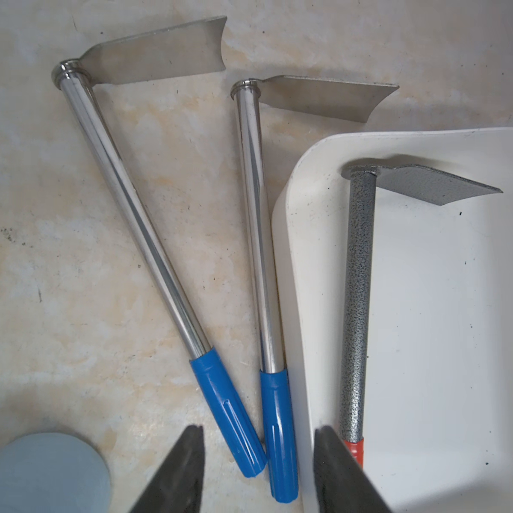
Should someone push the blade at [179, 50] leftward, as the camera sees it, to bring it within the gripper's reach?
No
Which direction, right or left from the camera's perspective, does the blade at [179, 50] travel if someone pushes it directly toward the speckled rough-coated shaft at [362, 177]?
Right
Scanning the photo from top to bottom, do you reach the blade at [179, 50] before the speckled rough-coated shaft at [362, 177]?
Yes
